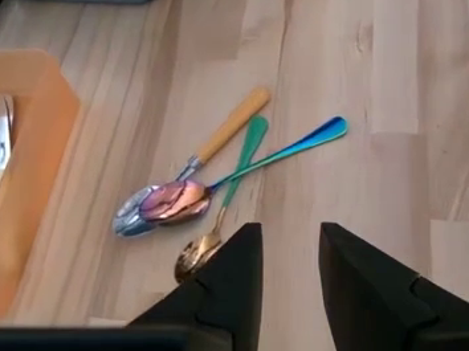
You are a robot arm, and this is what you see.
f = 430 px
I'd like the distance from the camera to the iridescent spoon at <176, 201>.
36.9 centimetres

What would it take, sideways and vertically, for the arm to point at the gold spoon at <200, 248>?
left by 5.4 centimetres and down by 12.7 centimetres

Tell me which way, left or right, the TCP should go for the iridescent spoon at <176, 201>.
left

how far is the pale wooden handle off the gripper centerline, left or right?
left by 0.8 centimetres

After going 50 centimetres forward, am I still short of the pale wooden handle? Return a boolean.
false

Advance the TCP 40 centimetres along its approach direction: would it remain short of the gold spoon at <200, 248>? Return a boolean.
false

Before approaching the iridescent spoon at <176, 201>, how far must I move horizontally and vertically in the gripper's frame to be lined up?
left by 7.6 centimetres and down by 9.5 centimetres

